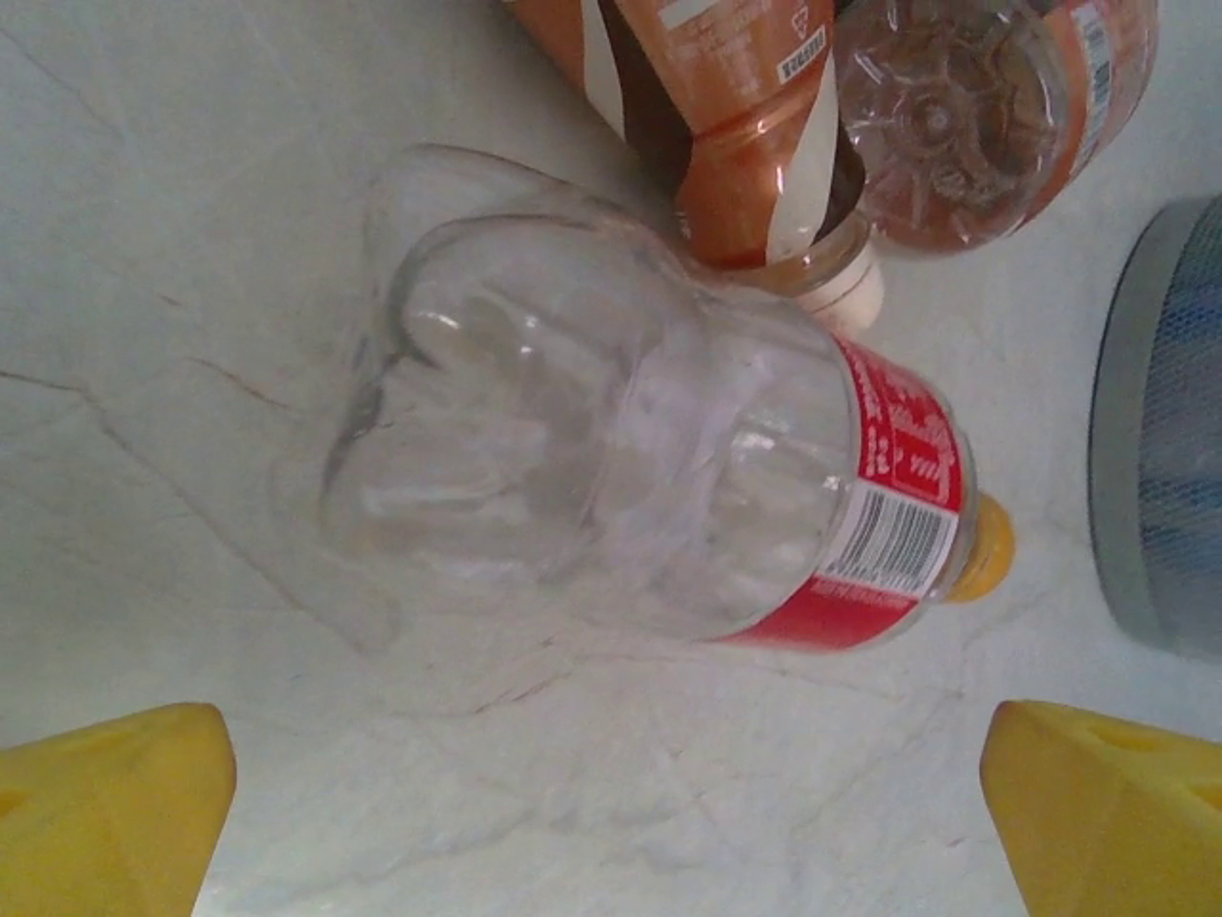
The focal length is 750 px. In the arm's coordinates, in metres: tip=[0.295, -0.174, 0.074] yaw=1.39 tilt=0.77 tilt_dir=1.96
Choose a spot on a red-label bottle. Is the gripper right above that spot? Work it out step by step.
Red-label bottle: at (650, 478)
Spot straight below the gripper: (410, 640)
Error right in the picture ≈ 0.005 m
Error up in the picture ≈ 0.032 m
Picture right, in the arm's axes = (cos(yaw), sin(yaw)) = (cos(1.39), sin(1.39)) = (0.180, 0.984)
Picture up, in the arm's axes = (-sin(yaw), cos(yaw)) = (-0.984, 0.180)
Move = error right · picture right + error up · picture up = 0.005 · (0.180, 0.984) + 0.032 · (-0.984, 0.180) = (-0.031, 0.011) m
Goal = tip + move = (0.295, -0.174) + (-0.031, 0.011) = (0.264, -0.163) m
Distance to move = √((-0.031)² + 0.011²) = 0.033 m
Lined up (within 0.02 m)? 0.033 ≥ 0.02, so no
